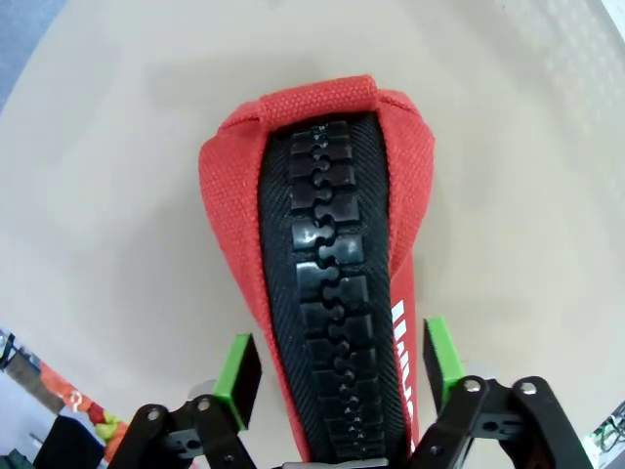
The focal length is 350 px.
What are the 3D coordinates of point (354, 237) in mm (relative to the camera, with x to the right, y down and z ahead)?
(8, 0, 72)

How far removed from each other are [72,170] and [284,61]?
0.119 m

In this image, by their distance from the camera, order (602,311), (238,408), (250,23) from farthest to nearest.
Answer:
(602,311)
(250,23)
(238,408)

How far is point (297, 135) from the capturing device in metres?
0.084

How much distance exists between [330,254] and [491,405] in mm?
70

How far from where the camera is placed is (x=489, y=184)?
17.0 cm

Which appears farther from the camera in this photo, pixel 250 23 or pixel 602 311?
pixel 602 311

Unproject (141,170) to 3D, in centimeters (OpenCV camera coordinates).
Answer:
(-8.3, -3.3, 15.3)

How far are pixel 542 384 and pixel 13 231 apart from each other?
0.262 m

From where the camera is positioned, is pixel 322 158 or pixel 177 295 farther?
pixel 177 295

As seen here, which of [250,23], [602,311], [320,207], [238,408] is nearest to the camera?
[320,207]

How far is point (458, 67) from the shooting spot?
149 millimetres

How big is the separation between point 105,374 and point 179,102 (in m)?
0.174

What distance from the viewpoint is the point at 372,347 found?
0.076 meters

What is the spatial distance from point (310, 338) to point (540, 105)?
6.99 inches

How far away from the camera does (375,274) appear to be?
7.3 cm

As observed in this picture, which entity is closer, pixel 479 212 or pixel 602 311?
pixel 479 212

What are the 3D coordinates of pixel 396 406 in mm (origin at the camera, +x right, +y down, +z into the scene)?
(22, 44, 85)

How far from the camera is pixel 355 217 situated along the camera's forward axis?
0.072 m

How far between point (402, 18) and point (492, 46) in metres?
0.050

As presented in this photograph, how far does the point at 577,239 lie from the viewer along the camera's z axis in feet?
0.614

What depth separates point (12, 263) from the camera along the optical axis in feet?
0.528

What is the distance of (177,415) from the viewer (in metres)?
0.098
